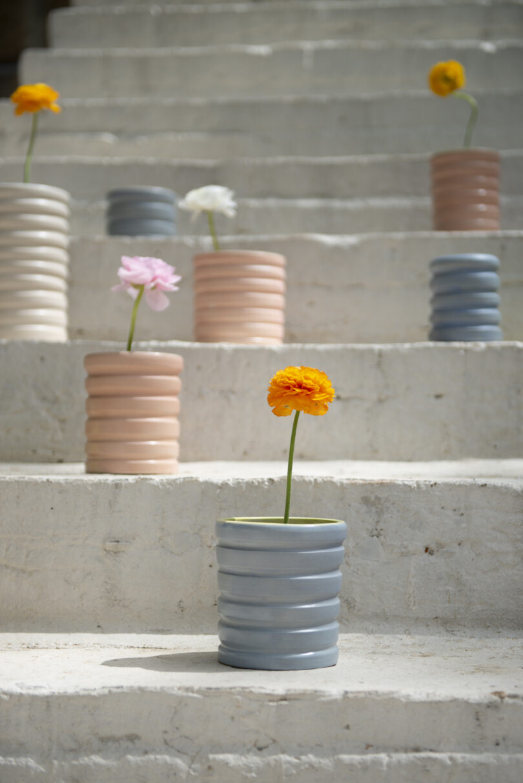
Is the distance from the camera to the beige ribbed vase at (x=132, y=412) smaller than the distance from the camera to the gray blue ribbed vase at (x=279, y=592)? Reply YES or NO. NO
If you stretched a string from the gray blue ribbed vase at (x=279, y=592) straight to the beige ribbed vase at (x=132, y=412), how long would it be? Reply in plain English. The estimated distance from the beige ribbed vase at (x=132, y=412) to the gray blue ribbed vase at (x=279, y=592) is 0.38 m.
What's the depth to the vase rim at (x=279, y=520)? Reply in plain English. Measured from the camera, the vase rim at (x=279, y=520) is 1.58 m away.
